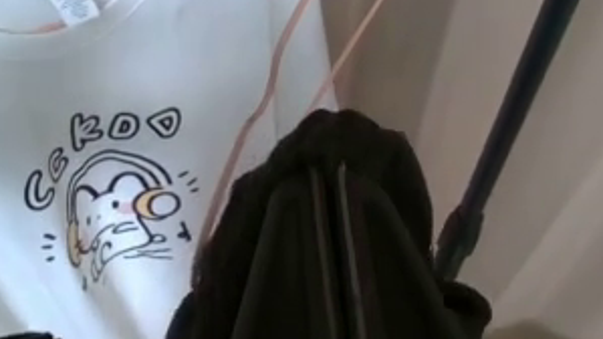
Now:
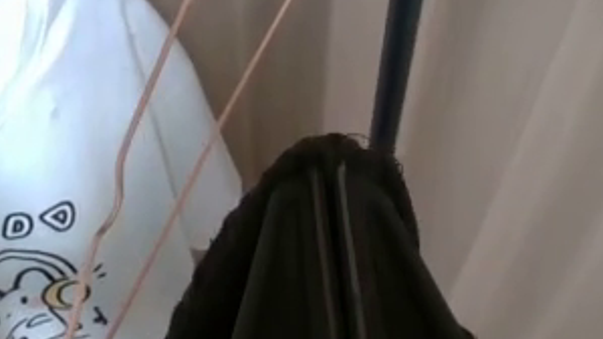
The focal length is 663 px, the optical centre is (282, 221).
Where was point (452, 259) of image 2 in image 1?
[534, 228]
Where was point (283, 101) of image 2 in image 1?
[395, 38]
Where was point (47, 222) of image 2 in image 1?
[152, 127]
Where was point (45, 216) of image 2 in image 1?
[152, 120]
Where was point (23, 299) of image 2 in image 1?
[114, 203]
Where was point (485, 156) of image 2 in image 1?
[596, 120]
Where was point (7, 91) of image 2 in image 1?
out of view
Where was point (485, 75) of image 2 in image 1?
out of view
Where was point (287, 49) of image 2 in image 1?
out of view
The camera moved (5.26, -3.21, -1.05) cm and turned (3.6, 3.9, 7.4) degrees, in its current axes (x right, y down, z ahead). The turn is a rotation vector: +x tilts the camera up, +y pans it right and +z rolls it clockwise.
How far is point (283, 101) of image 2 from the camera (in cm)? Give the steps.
In image 1: (395, 38)
Lens distortion: small
Without the rotation = (395, 38) rotated by (-3.6, -3.9, -7.4) degrees = (327, 74)
Disparity in x = 327 - 283 = 44 px
Pixels from centre = 327 - 282 = 45 px
Depth = (focal length · move right - pixels from centre · move ahead) / disparity = (663 · 5.26 - 45 · (-1.05)) / 44 = (3487.38 - (-47.25)) / 44 = 3534.63 / 44 = 80.3 cm
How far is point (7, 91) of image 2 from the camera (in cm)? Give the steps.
In image 1: out of view, so can't triangulate
Depth ≈ 52.3 cm
